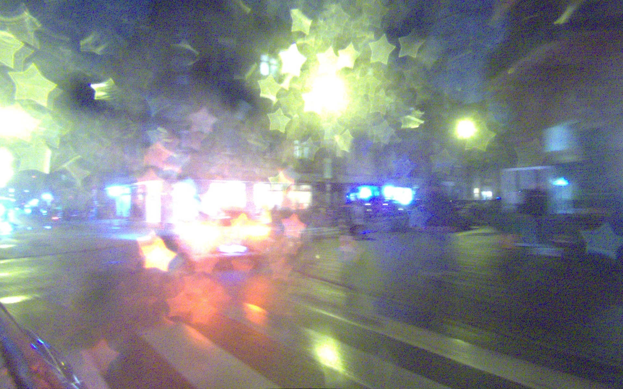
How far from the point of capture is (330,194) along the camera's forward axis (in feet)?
98.4

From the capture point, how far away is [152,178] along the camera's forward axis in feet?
84.5

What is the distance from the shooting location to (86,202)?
1826 inches

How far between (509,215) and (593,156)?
7.31ft

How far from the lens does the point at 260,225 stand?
24.1 ft

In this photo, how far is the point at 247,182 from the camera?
84.9ft

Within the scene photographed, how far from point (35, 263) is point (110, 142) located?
32400 mm

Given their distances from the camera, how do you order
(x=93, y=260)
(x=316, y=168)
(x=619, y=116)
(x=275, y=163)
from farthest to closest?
1. (x=316, y=168)
2. (x=275, y=163)
3. (x=93, y=260)
4. (x=619, y=116)

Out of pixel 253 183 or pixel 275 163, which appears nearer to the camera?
pixel 253 183

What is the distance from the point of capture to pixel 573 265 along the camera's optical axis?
6498mm

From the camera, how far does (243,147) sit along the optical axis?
1026 inches

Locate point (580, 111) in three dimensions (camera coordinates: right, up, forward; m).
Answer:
(6.20, 1.81, 7.33)

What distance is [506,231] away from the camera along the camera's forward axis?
8.55 meters

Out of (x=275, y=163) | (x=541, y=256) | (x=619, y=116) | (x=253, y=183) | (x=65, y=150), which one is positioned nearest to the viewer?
(x=619, y=116)

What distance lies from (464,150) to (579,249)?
46.0m

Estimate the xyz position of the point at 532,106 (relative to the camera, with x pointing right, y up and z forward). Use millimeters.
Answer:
(6029, 2249, 8640)

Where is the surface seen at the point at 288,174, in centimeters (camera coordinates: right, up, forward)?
(-164, 166, 2910)

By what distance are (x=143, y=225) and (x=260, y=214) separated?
9.44 metres

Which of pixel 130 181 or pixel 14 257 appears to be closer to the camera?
pixel 14 257

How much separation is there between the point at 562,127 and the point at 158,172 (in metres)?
24.1

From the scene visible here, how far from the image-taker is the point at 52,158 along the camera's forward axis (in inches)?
2938

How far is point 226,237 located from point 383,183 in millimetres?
34516

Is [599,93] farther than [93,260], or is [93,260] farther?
[93,260]
